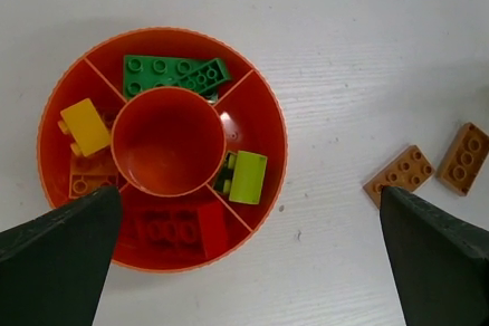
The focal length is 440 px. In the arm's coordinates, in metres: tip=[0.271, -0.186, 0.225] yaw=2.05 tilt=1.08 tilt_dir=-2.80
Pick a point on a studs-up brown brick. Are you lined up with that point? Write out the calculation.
Studs-up brown brick: pixel (468, 152)
Going straight down, the gripper lands at: (210, 207)
Gap right in the image: about 0.248 m
Gap up in the image: about 0.054 m
Image right, in the arm's axes = (cos(yaw), sin(yaw)) = (cos(2.05), sin(2.05)) = (-0.461, 0.887)
Image up, in the arm's axes = (-sin(yaw), cos(yaw)) = (-0.887, -0.461)
Move = gap right * image right + gap up * image up = 0.248 * (-0.461, 0.887) + 0.054 * (-0.887, -0.461) = (-0.162, 0.195) m
Goal = tip + move = (0.271, -0.186) + (-0.162, 0.195) = (0.109, 0.009) m
Length of the move = sqrt((-0.162)^2 + 0.195^2) = 0.254 m
Lined up (within 0.02 m)? 0.254 >= 0.02, so no
